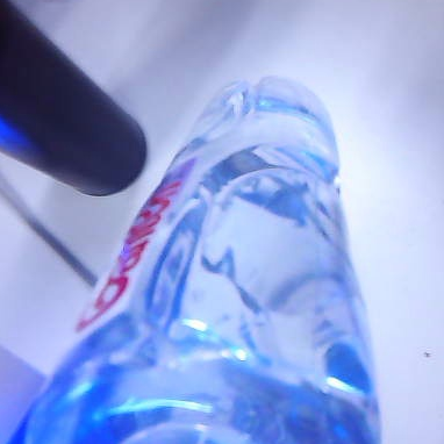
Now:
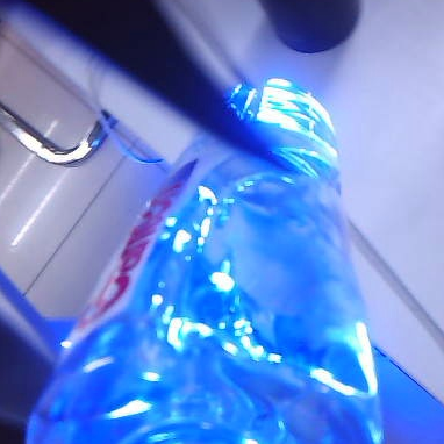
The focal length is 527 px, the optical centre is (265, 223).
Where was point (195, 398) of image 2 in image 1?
moved
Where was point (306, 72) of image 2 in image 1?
[105, 213]
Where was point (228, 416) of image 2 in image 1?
moved
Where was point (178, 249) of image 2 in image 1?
moved
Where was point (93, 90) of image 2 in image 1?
out of view
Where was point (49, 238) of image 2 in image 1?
out of view
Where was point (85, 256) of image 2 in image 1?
out of view
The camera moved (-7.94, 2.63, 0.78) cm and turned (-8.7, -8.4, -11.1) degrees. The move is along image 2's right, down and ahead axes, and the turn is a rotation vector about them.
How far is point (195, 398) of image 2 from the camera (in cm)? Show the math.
Match in image 1: it moved, so can't triangulate
Depth by eye ≈ 7.6 cm
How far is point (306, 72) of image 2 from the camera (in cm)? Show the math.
Match in image 1: (105, 213)
Lens distortion: small
With the camera's turn undone = (105, 213) rotated by (8.7, 8.4, 11.1) degrees = (196, 111)
Parallax in x = 196 - 306 = -110 px
Pixels from centre = 196 - 265 = -69 px
Depth = (focal length · move right - pixels from centre · move ahead) / parallax = (527 · (-7.94) - (-69) · 0.78) / (-110) = (-4184.38 - (-53.82)) / (-110) = -4130.56 / (-110) = 37.6 cm
